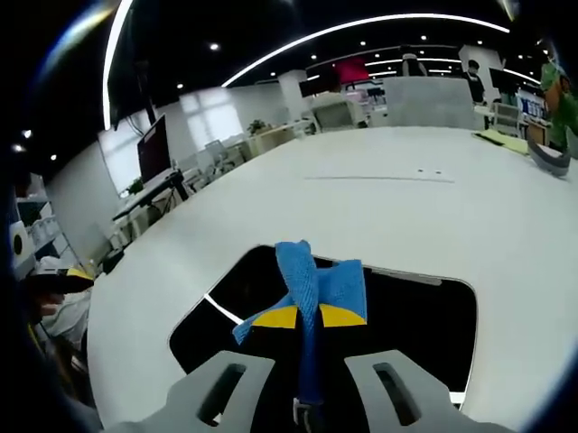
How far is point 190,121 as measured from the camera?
3.420 m

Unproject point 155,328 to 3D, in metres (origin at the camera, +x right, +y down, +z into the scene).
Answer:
(-0.162, 0.121, 0.141)

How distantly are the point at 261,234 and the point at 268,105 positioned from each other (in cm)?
564.0

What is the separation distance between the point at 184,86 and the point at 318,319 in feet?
16.548

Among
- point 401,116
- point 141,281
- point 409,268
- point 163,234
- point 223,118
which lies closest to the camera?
point 409,268

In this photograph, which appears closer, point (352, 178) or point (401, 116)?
point (352, 178)

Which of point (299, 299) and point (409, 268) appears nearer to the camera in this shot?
point (299, 299)

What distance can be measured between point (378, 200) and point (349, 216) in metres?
0.051

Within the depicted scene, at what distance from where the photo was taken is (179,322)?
0.146 m

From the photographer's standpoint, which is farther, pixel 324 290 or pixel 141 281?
pixel 141 281

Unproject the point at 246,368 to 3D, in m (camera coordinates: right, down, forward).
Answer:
(-0.018, 0.049, 0.047)

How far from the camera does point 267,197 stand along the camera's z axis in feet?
1.165

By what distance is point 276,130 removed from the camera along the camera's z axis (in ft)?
10.853

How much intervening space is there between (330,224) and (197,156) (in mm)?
4264

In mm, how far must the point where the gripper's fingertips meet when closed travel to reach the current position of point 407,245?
100

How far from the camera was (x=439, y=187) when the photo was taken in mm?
219

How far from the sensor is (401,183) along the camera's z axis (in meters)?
0.257

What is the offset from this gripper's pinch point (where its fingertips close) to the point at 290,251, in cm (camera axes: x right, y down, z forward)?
(-1.8, -3.4, 0.6)

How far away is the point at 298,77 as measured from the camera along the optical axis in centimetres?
436.7

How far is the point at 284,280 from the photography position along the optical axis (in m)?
0.162

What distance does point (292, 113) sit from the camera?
197.73 inches

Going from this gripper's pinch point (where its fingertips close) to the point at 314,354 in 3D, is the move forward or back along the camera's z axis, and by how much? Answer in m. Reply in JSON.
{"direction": "back", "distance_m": 0.051}

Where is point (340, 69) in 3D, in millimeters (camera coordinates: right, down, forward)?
(577, -2120, 1981)

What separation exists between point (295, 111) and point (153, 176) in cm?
531.9

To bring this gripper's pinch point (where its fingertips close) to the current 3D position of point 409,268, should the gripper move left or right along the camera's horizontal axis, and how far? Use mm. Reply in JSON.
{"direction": "right", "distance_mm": 80}

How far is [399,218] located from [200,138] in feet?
15.297

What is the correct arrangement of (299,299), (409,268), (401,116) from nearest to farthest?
(299,299)
(409,268)
(401,116)
